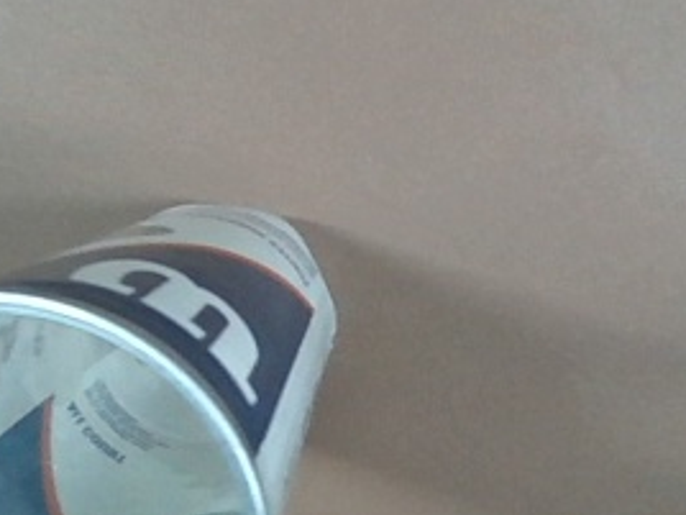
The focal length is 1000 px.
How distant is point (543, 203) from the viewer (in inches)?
13.15

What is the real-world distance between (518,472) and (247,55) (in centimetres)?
17.1

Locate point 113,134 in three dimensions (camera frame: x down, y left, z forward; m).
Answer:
(-0.041, 0.076, 0.339)

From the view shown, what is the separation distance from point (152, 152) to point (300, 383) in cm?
16.4

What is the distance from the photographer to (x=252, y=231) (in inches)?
10.99

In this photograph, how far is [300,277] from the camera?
0.893 feet

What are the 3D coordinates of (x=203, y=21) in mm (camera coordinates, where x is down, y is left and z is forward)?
(-78, 46, 333)

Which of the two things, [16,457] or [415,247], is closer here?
[16,457]

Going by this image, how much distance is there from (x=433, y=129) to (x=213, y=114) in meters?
0.074

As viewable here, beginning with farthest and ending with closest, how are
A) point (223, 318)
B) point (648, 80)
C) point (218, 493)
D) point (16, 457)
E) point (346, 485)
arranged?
1. point (346, 485)
2. point (648, 80)
3. point (218, 493)
4. point (16, 457)
5. point (223, 318)

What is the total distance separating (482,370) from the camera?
343mm

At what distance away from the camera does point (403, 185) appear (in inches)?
13.23

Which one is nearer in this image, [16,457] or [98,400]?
[16,457]

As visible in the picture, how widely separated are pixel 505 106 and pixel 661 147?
0.055 metres

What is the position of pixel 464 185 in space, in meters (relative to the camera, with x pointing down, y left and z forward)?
(-0.024, -0.042, 0.335)

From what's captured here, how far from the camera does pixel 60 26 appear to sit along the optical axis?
1.100ft

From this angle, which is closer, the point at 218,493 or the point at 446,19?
the point at 218,493

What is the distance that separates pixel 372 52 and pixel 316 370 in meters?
0.132

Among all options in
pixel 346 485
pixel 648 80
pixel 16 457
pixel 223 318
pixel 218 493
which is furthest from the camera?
pixel 346 485

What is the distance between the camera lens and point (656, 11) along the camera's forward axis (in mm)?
324

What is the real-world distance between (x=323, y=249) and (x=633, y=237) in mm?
106

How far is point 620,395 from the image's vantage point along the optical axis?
1.119 ft

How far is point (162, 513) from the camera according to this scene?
22.9cm
